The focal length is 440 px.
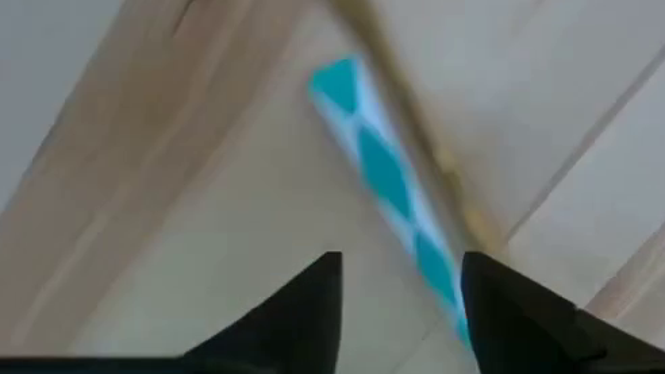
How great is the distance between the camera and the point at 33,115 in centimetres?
13.6

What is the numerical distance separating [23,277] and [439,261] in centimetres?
14.1

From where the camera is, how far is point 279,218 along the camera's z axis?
5.86 inches

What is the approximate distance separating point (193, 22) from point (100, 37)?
0.03 m

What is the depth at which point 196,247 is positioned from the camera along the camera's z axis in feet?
0.49

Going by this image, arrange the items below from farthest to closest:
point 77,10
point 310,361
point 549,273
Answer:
1. point 549,273
2. point 77,10
3. point 310,361

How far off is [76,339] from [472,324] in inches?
5.42

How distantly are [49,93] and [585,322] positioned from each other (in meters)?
0.15

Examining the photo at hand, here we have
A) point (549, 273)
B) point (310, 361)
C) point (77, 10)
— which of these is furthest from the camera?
point (549, 273)

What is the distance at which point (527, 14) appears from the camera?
13.6 cm

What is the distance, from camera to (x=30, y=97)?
0.442 feet

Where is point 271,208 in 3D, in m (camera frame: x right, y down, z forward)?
(-0.020, 0.007, 0.148)

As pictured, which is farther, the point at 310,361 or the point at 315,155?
the point at 315,155

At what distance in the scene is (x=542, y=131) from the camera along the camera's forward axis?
5.74 inches

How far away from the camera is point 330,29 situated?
0.13m

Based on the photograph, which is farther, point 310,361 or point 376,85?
point 376,85

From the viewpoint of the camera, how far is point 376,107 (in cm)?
13.9

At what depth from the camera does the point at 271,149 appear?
142 millimetres

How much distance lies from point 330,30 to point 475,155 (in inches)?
2.49

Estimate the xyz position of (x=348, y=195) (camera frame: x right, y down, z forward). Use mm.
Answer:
(6, 3, 148)

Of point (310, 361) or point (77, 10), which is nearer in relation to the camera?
point (310, 361)

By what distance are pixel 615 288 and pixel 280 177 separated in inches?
5.42

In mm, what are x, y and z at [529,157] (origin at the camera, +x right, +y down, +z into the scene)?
(69, -10, 148)
